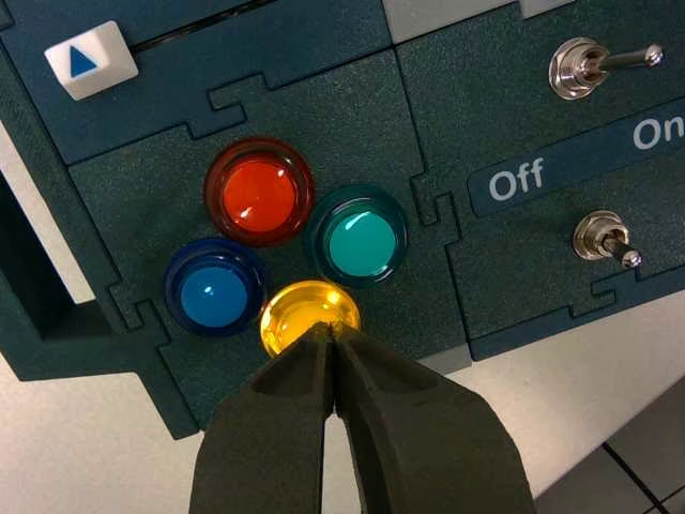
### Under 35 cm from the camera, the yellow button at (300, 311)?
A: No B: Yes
B

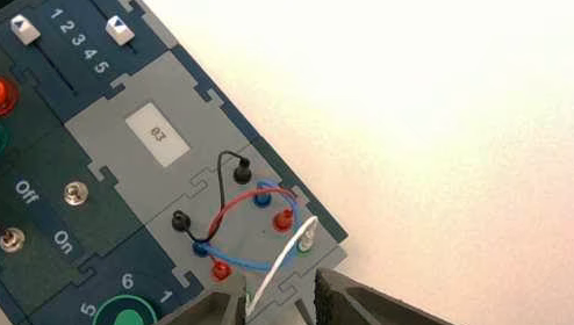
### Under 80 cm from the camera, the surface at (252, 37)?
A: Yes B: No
A

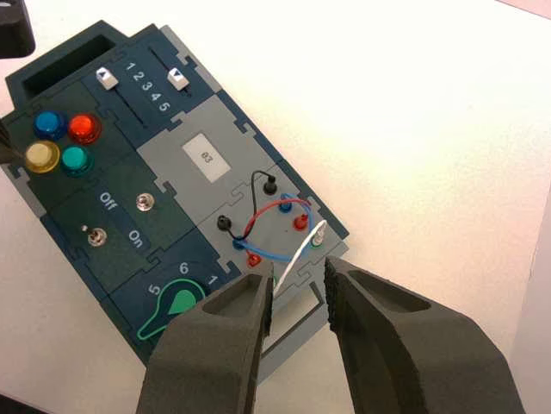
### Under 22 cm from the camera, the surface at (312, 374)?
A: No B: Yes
A

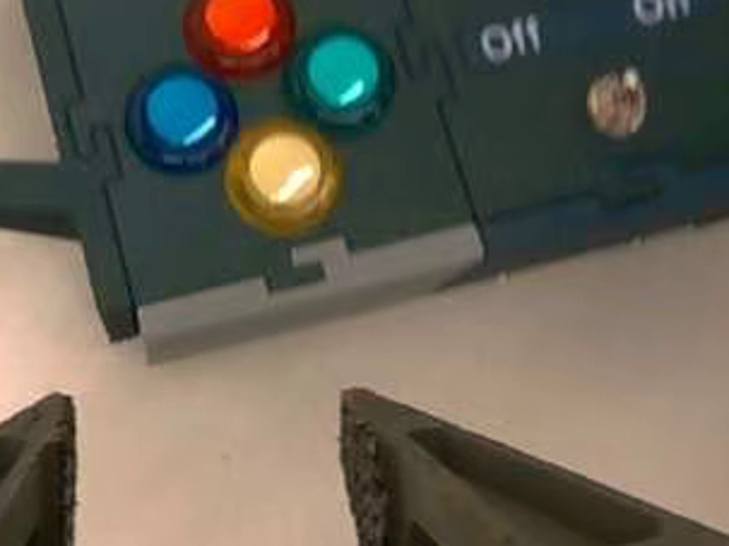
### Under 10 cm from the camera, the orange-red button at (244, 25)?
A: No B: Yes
A

